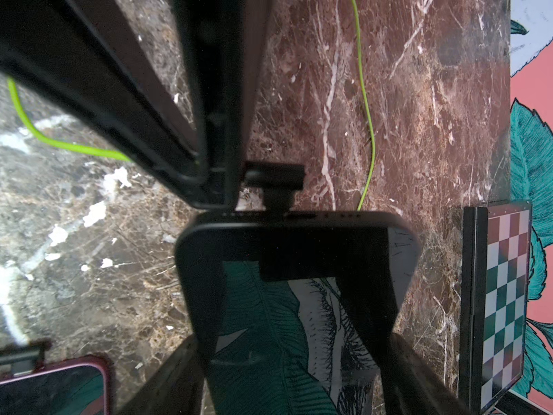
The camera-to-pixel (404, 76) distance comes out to 248 millimetres.
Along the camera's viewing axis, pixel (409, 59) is 250 millimetres out.
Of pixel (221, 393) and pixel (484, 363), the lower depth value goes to pixel (221, 393).
